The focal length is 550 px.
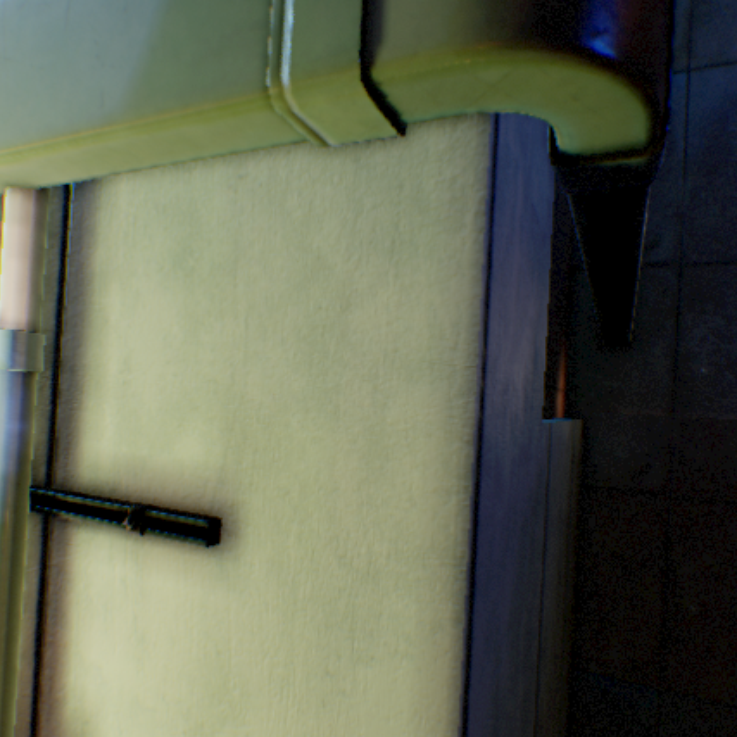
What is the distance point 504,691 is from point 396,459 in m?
0.63

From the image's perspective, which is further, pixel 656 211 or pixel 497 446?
pixel 656 211

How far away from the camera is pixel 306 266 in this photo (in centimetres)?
92

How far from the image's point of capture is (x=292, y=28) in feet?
2.25

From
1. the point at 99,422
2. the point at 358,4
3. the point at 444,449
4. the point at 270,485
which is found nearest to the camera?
the point at 358,4

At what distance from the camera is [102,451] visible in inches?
42.6

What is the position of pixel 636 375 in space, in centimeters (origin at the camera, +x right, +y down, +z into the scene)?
(144, 5, 301)

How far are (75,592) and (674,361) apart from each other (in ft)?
9.58

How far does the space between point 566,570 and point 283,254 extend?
2207 mm

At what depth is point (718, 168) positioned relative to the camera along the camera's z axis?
294 cm

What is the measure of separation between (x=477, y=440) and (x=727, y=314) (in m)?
2.68

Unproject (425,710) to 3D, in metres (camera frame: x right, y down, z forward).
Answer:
(0.08, 0.50, 0.78)

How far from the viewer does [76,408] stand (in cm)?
112

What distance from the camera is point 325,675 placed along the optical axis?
85 centimetres

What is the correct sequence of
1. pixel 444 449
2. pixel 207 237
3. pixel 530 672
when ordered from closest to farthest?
pixel 444 449
pixel 207 237
pixel 530 672

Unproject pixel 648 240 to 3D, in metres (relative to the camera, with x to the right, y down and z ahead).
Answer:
(1.51, -0.68, 3.05)

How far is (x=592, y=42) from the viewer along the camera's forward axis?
0.60m

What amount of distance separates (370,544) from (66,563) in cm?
69

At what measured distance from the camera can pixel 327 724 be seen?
33.1 inches

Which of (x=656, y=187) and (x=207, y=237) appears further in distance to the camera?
(x=656, y=187)

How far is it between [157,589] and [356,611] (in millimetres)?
408

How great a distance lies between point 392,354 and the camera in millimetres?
845

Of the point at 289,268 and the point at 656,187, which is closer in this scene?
the point at 289,268
